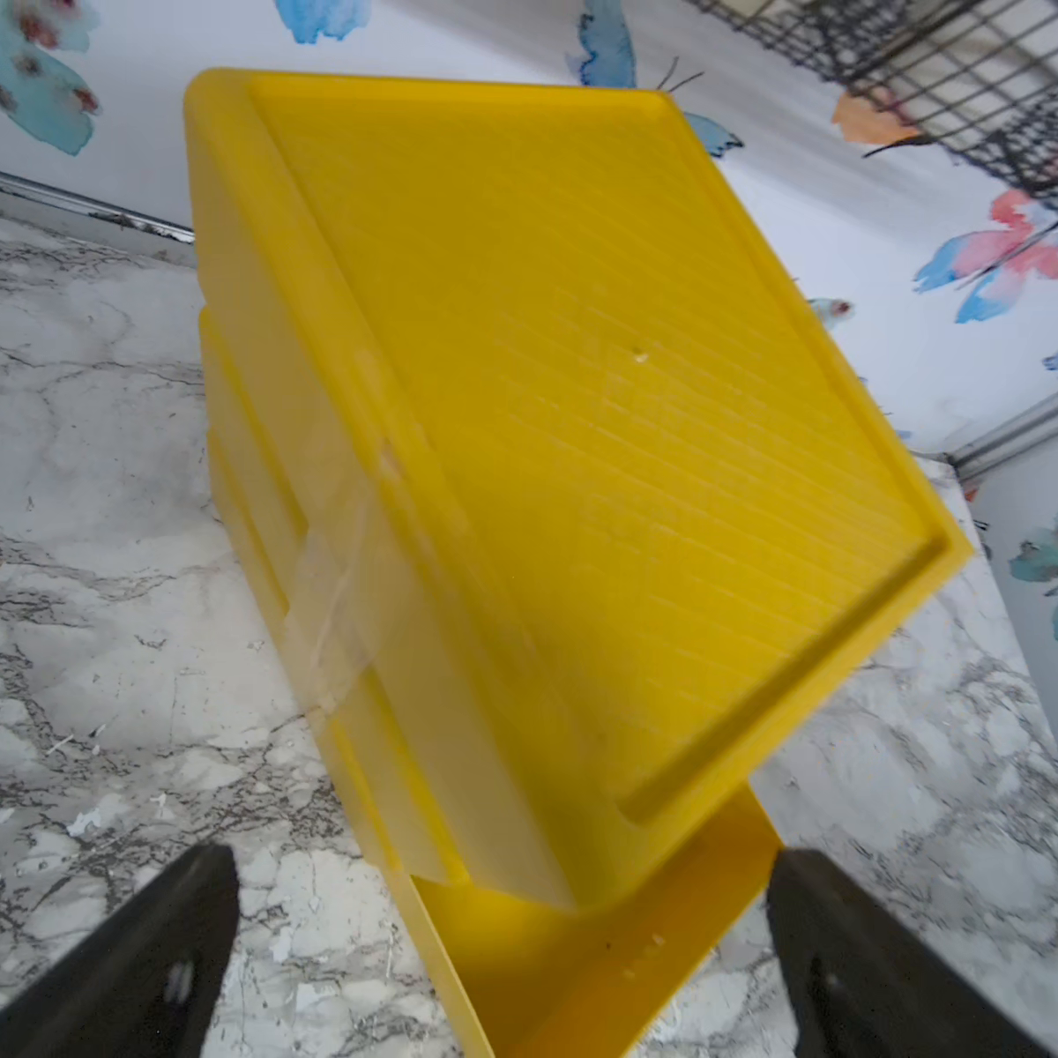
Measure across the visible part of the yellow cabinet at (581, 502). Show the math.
Real size ≈ 35.8 cm
Opposite edges: (400, 79), (753, 903)
Apparent size = sqrt((753 - 400)^2 + (903 - 79)^2) = 896 px
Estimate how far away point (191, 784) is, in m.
0.280
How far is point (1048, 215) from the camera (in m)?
0.423
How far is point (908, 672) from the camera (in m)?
0.497
